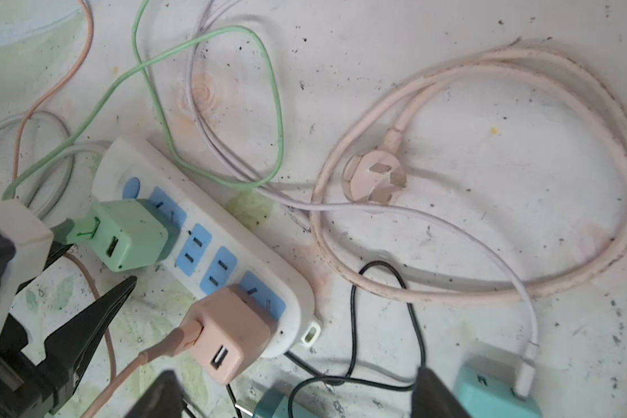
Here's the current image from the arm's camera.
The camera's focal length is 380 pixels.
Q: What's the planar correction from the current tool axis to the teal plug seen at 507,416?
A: right 113 millimetres and down 108 millimetres
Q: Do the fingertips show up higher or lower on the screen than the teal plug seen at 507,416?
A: higher
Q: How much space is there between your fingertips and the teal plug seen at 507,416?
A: 168 millimetres
